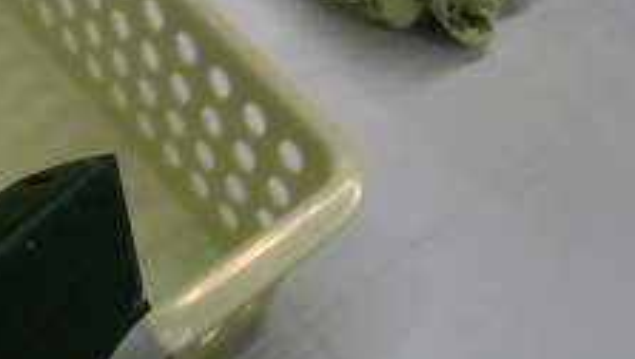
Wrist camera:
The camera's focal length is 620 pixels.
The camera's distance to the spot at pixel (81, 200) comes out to 8 cm.
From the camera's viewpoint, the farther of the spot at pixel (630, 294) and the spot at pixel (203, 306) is the spot at pixel (630, 294).
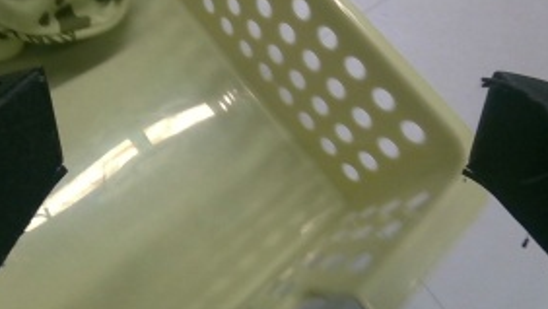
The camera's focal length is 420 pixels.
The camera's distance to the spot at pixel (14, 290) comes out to 16 cm.
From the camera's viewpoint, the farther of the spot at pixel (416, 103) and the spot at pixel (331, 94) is the spot at pixel (331, 94).
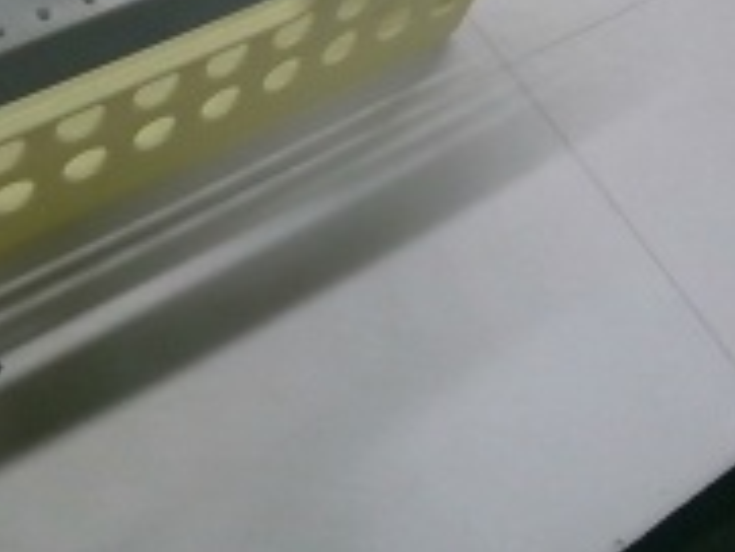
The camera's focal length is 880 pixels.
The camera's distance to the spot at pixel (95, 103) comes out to 14 cm.
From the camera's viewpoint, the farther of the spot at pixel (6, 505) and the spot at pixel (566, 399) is the spot at pixel (566, 399).
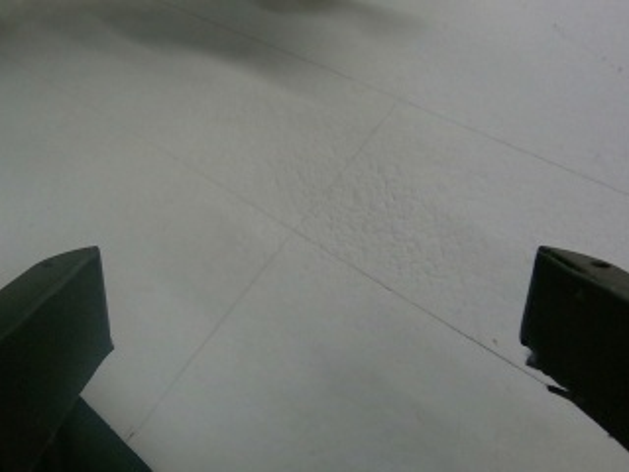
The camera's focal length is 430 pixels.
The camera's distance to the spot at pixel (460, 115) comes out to 22 cm.
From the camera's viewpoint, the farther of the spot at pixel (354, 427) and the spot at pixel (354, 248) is the spot at pixel (354, 248).
